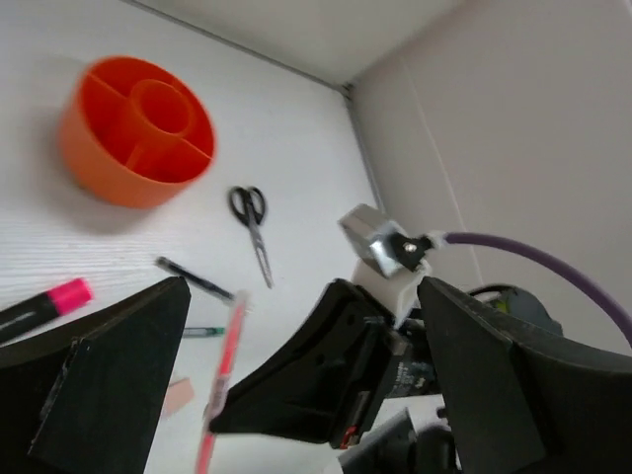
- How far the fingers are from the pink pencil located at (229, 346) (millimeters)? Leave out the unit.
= 108
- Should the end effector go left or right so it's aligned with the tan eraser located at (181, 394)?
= left
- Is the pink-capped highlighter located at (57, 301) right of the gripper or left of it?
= left
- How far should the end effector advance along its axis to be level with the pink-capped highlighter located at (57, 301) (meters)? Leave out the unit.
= 0.100
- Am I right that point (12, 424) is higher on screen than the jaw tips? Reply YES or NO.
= NO
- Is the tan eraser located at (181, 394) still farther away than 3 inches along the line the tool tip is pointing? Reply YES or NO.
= NO
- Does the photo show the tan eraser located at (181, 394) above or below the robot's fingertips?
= below
